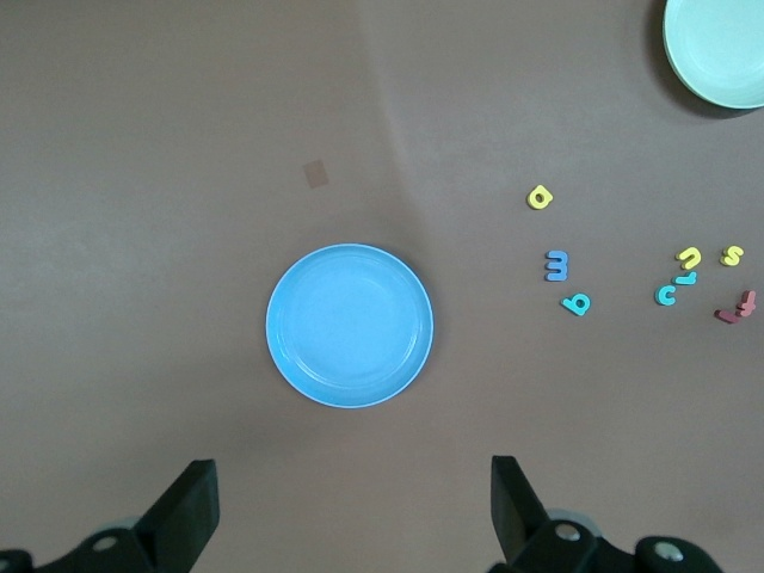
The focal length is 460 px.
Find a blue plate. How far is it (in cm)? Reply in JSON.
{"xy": [349, 326], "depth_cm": 56.9}
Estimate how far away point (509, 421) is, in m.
0.59
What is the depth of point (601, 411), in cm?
59.2
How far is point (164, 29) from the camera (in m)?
0.53
